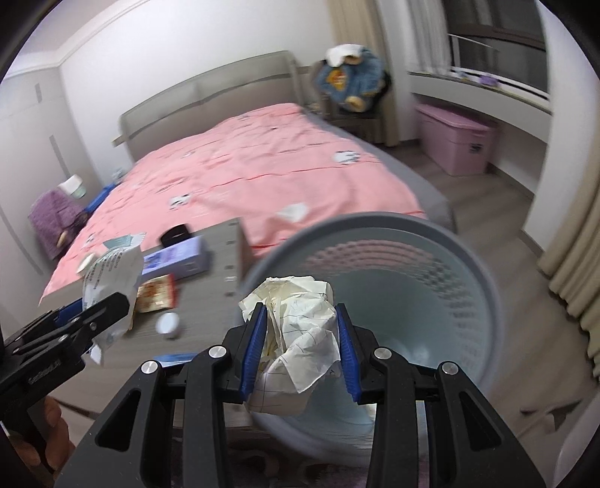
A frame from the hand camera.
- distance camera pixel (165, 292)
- about 272 mm
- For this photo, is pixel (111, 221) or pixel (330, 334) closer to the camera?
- pixel (330, 334)
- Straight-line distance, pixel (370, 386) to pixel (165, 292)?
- about 294 mm
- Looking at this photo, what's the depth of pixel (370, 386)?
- about 62 mm
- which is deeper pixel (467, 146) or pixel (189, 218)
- pixel (467, 146)
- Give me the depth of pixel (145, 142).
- about 1759 mm
